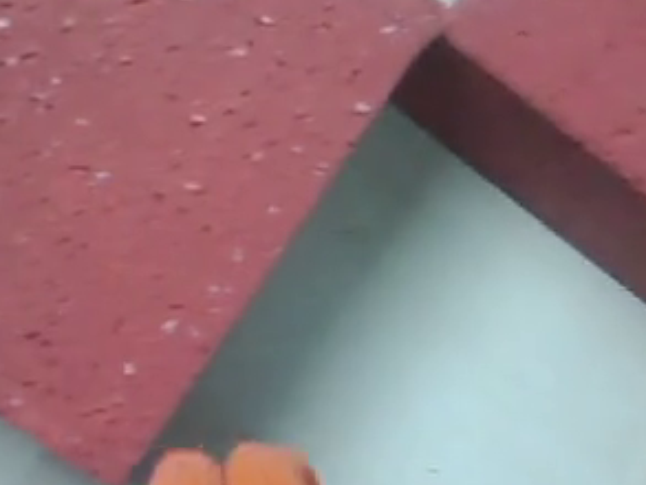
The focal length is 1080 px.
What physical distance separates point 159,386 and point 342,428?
6.6 cm

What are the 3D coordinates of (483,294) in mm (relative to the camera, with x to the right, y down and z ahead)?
(39, 13, 270)

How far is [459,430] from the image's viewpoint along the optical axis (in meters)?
0.264

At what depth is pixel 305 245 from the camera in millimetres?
262

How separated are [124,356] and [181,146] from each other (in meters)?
0.043

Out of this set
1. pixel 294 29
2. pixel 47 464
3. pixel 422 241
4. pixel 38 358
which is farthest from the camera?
pixel 422 241

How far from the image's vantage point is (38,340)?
202mm

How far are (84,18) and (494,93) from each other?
8.7 cm

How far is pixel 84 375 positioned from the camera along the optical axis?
20.3 cm

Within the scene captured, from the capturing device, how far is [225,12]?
0.721ft

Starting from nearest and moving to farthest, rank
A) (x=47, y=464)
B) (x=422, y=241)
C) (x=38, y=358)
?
(x=38, y=358) < (x=47, y=464) < (x=422, y=241)

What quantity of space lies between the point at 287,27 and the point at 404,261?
0.071 m

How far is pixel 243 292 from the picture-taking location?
0.693 feet

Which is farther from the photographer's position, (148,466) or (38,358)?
(148,466)

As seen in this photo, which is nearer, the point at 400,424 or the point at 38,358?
the point at 38,358

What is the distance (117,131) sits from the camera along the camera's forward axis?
0.211 metres

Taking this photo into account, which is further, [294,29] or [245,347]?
[245,347]

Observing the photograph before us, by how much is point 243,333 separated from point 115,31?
0.261ft

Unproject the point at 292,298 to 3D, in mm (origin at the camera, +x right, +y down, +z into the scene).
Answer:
(-7, 13, 260)

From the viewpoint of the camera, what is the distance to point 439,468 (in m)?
0.262

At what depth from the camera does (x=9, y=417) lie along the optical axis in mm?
199

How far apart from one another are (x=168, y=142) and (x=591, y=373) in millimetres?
125

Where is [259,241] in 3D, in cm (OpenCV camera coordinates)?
(-1.3, 0.0, 21.4)
